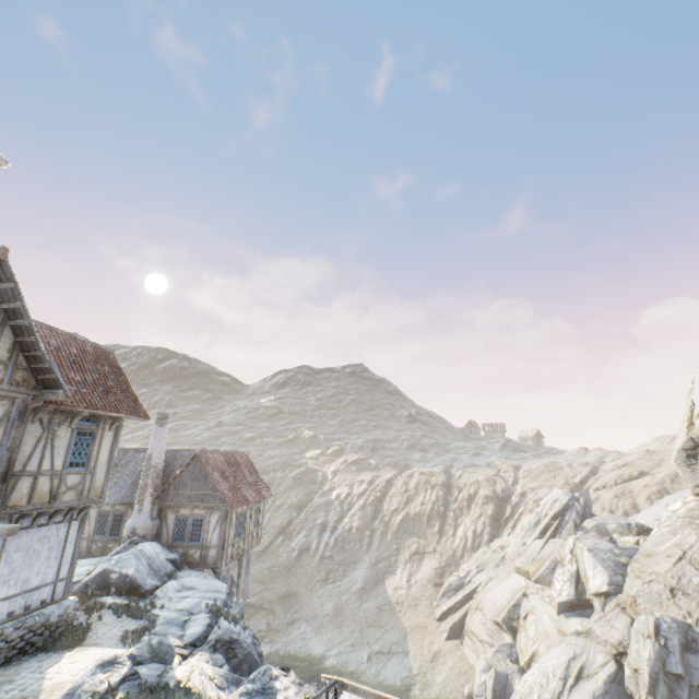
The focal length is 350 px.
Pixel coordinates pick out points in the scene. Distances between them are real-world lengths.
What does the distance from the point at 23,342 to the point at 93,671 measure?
8383 millimetres

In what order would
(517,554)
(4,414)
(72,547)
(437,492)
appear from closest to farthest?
(4,414) < (72,547) < (517,554) < (437,492)

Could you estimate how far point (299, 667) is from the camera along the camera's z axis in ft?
86.9

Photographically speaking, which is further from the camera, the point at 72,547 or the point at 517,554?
the point at 517,554

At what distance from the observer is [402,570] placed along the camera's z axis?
37906mm

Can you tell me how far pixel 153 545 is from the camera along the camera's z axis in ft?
56.6

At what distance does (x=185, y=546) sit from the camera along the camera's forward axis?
62.1 feet

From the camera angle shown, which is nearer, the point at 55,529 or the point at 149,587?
the point at 55,529

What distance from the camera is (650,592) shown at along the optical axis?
64.8 feet

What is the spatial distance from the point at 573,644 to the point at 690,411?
56.2 ft

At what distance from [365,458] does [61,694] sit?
2453 inches

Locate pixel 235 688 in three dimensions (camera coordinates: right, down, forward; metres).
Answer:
(-2.86, 8.51, 8.77)

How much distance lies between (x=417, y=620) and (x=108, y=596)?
1066 inches

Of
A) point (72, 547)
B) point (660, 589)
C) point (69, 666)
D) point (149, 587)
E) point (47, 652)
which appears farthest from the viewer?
point (660, 589)

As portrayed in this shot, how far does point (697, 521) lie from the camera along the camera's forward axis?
21.6 meters

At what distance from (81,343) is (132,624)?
10.4 metres

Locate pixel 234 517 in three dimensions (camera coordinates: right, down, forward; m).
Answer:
(-6.58, 9.57, 19.95)

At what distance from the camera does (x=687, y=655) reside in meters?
16.2

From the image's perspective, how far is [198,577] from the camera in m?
16.8

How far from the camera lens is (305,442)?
7856 centimetres

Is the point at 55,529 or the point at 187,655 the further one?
the point at 55,529

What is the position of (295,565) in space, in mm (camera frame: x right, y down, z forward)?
(-6081, 24263, 39312)

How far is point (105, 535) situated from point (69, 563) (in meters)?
10.1
